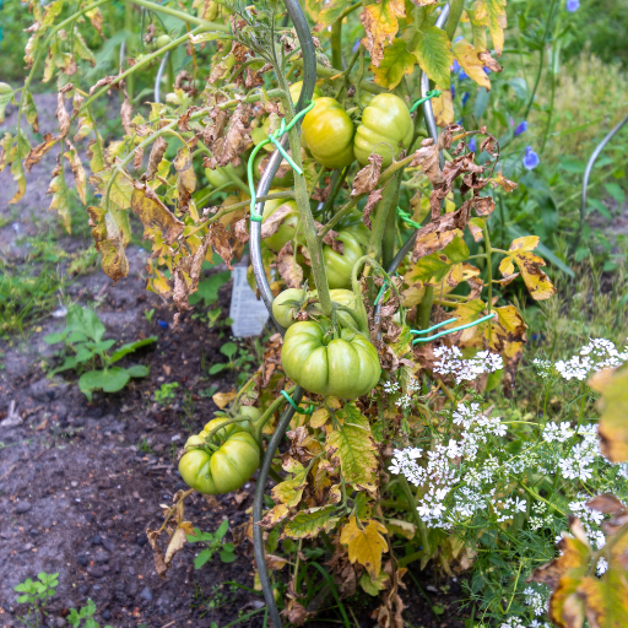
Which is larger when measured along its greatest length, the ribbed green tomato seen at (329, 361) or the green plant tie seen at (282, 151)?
green plant tie
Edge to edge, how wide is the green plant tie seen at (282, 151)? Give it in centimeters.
4.5
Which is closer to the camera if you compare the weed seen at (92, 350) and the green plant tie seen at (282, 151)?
green plant tie
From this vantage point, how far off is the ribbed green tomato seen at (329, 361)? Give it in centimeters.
77.4
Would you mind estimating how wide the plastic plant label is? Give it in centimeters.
5.0
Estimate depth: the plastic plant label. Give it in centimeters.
135.9
